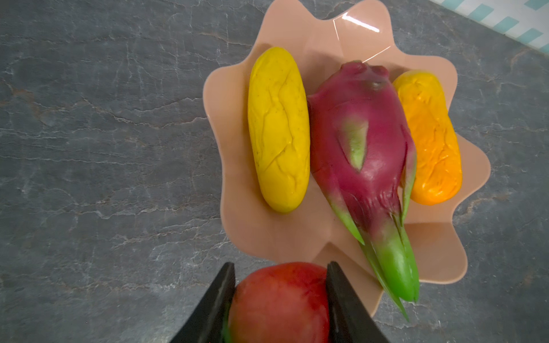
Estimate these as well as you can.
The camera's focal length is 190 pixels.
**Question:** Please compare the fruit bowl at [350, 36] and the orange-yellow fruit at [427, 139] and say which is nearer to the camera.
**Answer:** The orange-yellow fruit.

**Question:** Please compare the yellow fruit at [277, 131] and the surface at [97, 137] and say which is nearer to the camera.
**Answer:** The yellow fruit at [277, 131].

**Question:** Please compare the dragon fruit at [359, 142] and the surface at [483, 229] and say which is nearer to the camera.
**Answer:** The dragon fruit at [359, 142].

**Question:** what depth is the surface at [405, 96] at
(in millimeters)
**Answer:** 173 mm.

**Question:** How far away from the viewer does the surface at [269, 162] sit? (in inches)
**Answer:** 5.6 in.

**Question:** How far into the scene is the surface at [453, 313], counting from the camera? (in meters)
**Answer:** 0.218 m.

